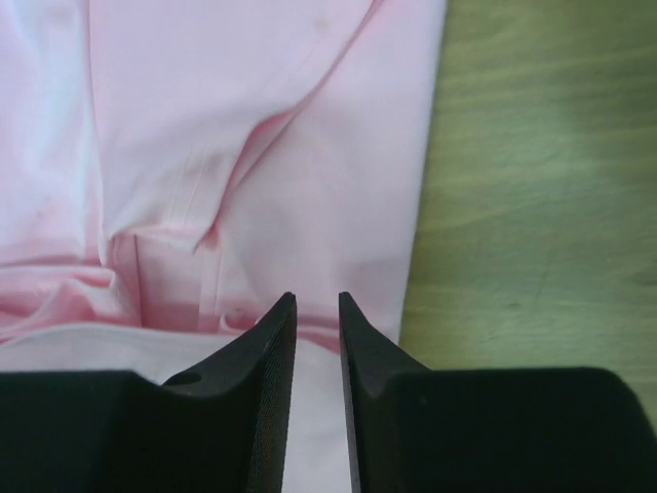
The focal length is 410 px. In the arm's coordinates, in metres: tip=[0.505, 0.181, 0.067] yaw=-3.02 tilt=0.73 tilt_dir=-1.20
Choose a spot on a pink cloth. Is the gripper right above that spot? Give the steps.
Pink cloth: at (210, 156)
Going straight down, the gripper lands at: (336, 278)
Gap right in the picture ~ -0.054 m
Gap up in the picture ~ 0.055 m
Picture right, in the arm's axes = (cos(yaw), sin(yaw)) = (cos(-3.02), sin(-3.02)) = (-0.993, -0.121)
Picture up, in the arm's axes = (-sin(yaw), cos(yaw)) = (0.121, -0.993)
Move = gap right * picture right + gap up * picture up = -0.054 * (-0.993, -0.121) + 0.055 * (0.121, -0.993) = (0.060, -0.048) m
Goal = tip + move = (0.505, 0.181) + (0.060, -0.048) = (0.565, 0.133) m
Distance to move = sqrt(0.060**2 + (-0.048)**2) = 0.077 m
Lined up (within 0.02 m)? 0.077 >= 0.02, so no
